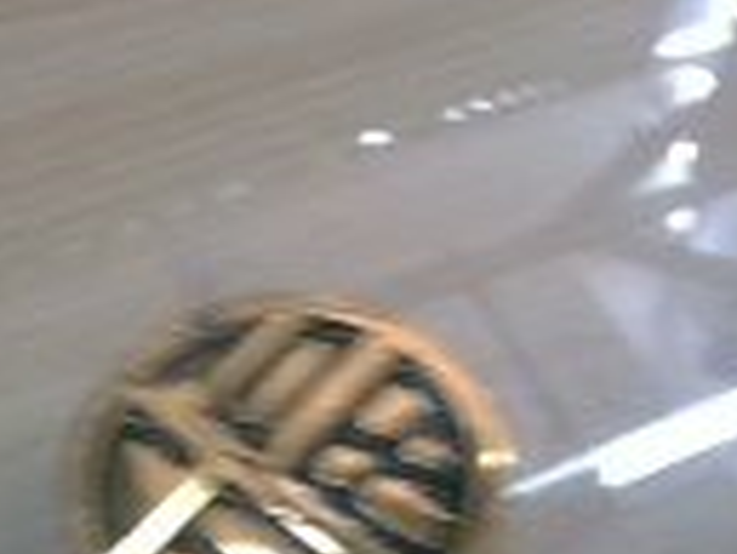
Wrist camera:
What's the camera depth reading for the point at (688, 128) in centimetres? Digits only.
15.7

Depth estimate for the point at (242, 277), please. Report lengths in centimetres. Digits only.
14.4

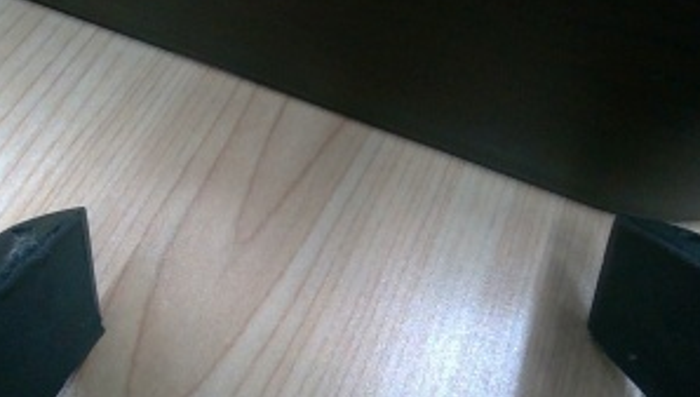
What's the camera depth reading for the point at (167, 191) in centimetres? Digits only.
10.3

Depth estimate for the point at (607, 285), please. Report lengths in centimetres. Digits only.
8.4

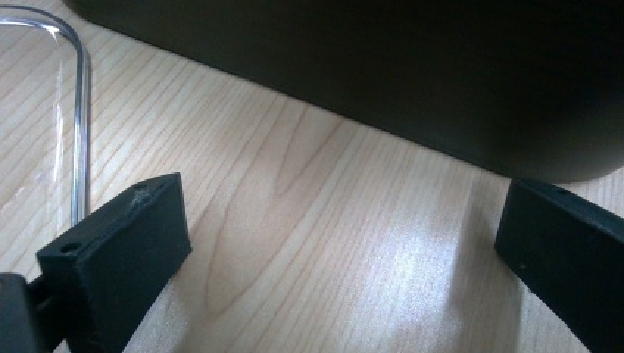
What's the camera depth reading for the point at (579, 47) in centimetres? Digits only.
6.2

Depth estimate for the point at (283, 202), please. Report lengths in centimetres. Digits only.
10.0

